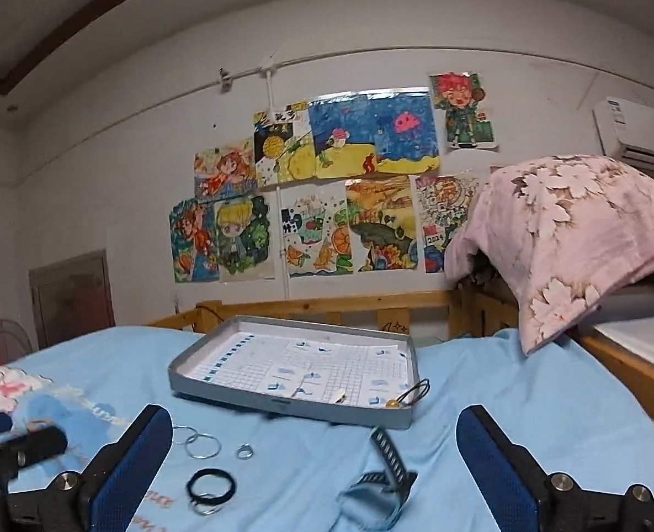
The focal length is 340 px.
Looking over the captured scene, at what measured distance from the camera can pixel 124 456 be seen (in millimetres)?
66

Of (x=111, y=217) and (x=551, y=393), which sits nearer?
(x=551, y=393)

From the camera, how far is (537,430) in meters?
0.252

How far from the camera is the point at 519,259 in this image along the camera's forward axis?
54.2 cm

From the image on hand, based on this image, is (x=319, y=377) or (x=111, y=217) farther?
(x=111, y=217)

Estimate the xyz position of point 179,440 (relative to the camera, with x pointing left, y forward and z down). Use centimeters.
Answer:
(18.4, 35.5, 21.2)

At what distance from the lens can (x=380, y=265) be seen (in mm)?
1308

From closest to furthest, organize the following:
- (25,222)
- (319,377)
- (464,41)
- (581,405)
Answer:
(581,405) → (319,377) → (464,41) → (25,222)

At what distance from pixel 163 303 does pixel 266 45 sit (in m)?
1.342

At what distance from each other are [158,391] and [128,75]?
193.3 centimetres

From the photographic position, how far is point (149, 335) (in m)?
0.595

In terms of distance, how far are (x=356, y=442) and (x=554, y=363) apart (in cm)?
27.7

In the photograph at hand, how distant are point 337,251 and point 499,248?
776 mm

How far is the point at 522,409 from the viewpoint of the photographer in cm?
29.5

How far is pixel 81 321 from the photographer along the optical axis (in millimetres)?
1635

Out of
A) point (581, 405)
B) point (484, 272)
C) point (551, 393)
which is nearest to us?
point (581, 405)

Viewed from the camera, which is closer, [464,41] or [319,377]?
[319,377]

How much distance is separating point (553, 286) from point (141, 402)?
25.55 inches

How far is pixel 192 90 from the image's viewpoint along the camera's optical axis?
4.718 feet

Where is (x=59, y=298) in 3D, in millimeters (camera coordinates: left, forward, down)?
(1702, 1672, 140)

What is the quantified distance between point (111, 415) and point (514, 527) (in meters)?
0.495

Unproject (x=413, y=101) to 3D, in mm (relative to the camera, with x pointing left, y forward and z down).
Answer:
(-356, 1257, -683)

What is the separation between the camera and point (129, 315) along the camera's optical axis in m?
1.547
